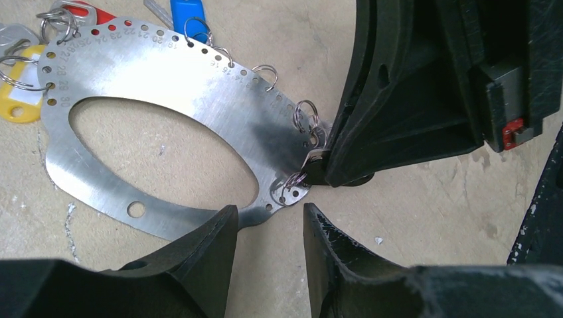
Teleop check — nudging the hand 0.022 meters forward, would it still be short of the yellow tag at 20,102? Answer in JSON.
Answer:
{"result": true}
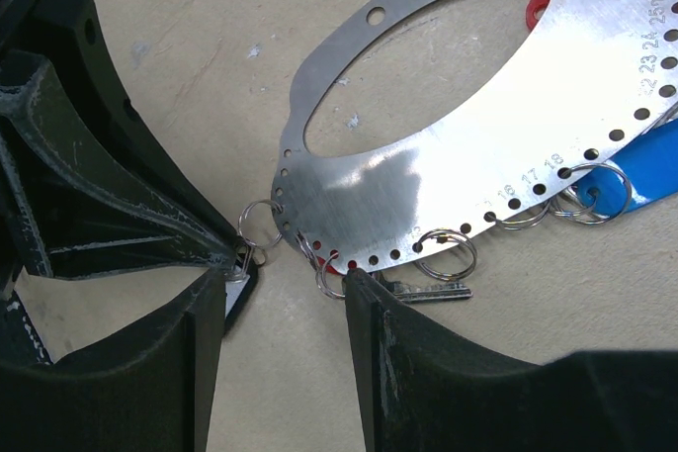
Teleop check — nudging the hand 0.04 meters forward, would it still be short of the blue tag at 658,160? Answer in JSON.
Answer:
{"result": false}
